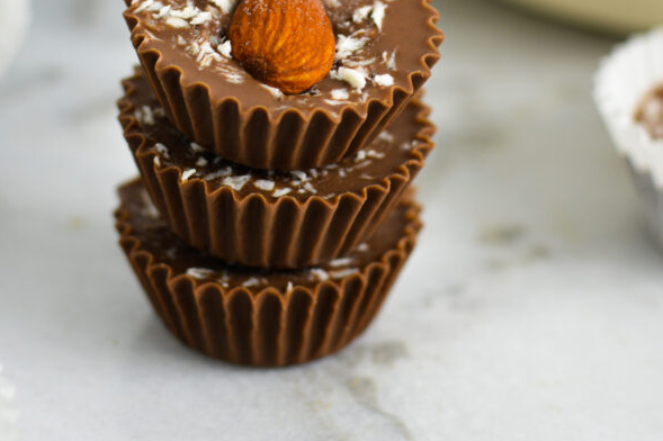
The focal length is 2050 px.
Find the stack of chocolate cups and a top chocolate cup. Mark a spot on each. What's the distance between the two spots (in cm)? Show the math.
Stack of chocolate cups: pixel (262, 154), depth ≈ 32.1 cm
Top chocolate cup: pixel (225, 88), depth ≈ 31.4 cm
Difference across the image ≈ 1.2 cm
Depth difference = 32.1 - 31.4 = 0.7 cm
Total distance = √(difference across the image² + depth difference²) = √(1.2² + 0.7²) = 1.4 cm
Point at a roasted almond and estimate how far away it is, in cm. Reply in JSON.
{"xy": [283, 34], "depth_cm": 31.8}
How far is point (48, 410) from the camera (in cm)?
34.8
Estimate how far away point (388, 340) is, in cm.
36.7
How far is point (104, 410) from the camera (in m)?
0.349
